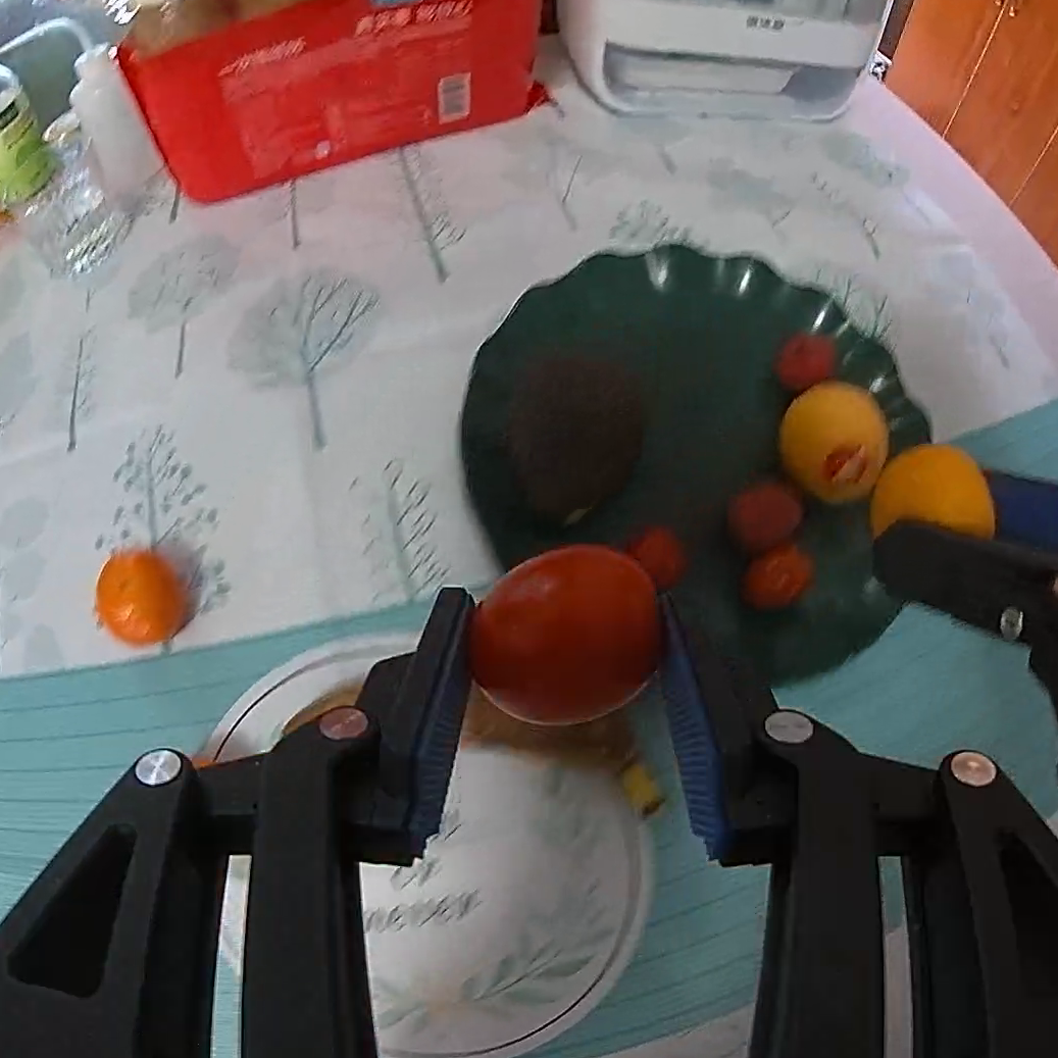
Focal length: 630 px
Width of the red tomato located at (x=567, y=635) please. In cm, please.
I'd estimate 3.4 cm.
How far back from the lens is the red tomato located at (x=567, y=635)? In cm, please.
Roughly 10.1 cm from the viewpoint.
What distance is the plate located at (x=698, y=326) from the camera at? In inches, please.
13.2 in, roughly.
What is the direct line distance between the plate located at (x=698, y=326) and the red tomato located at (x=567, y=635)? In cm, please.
About 26.6 cm, straight-line.
